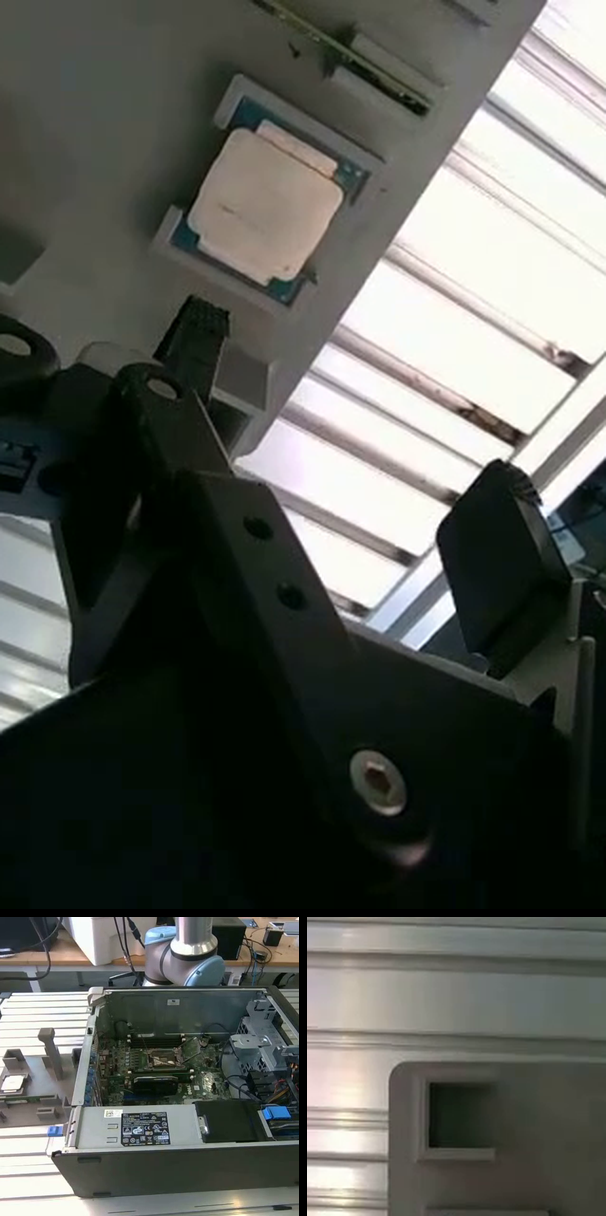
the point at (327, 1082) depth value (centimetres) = 30.1
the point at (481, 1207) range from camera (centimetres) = 28.9
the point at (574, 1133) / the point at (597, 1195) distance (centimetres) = 3.2
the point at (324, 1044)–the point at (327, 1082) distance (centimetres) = 2.0
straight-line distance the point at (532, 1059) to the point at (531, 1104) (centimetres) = 2.4
